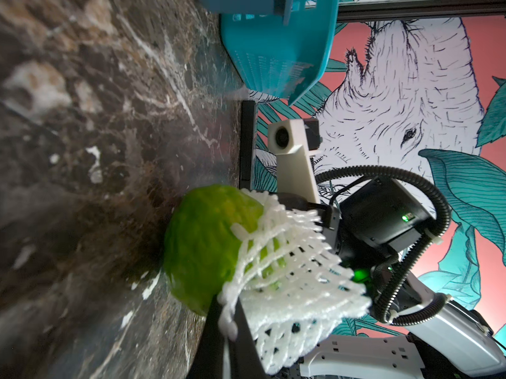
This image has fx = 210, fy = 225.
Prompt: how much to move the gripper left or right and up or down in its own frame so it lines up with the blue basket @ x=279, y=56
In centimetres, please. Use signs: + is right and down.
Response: [5.6, -9.9]

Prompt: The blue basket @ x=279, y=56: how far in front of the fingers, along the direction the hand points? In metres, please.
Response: 0.188

